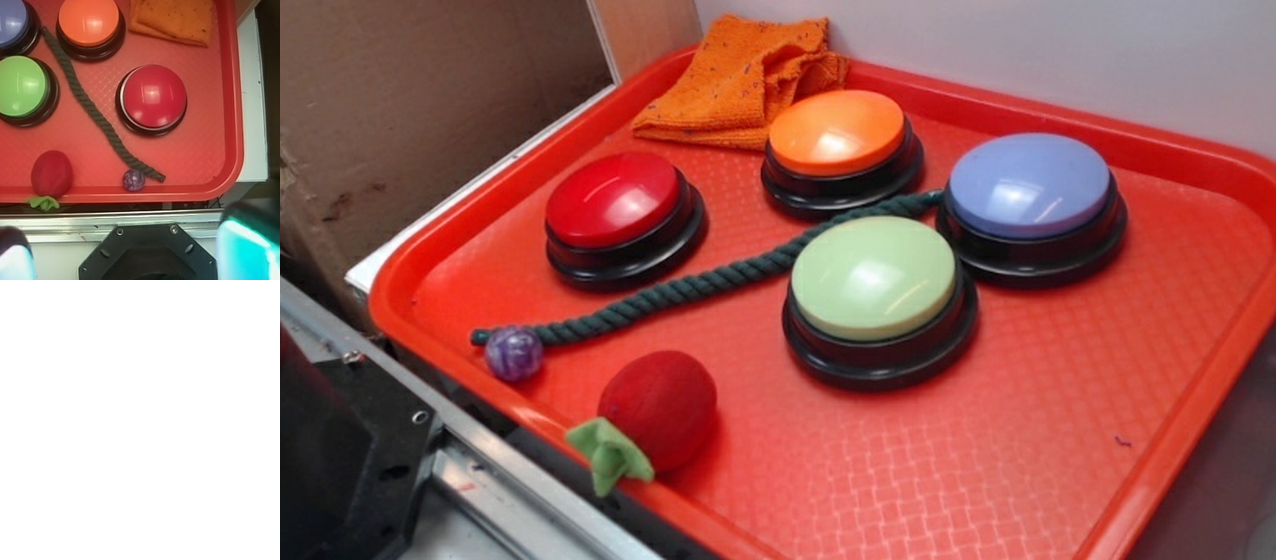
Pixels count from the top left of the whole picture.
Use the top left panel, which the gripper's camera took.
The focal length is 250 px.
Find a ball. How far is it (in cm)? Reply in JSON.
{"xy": [134, 179], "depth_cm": 28.4}
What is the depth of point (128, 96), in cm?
28.3
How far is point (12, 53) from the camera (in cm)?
30.2
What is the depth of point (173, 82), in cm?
28.5
